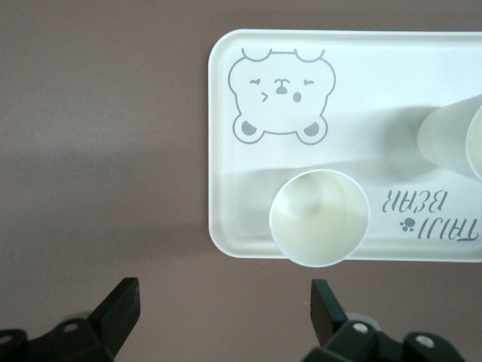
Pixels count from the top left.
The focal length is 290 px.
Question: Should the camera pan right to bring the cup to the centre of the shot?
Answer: yes

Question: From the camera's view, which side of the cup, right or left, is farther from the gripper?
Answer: right

